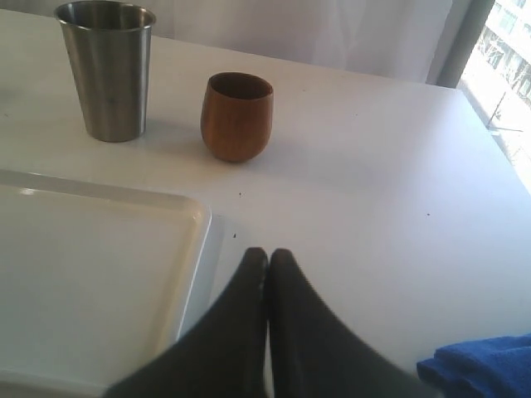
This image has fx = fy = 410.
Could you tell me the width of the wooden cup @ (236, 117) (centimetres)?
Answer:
7.2 centimetres
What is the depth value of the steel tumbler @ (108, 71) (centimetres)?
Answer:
38.2 centimetres
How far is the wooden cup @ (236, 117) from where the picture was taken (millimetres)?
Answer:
395 millimetres
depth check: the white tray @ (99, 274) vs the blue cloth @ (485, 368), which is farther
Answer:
the white tray
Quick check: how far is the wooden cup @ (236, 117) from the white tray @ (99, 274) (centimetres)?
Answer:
18.5 centimetres
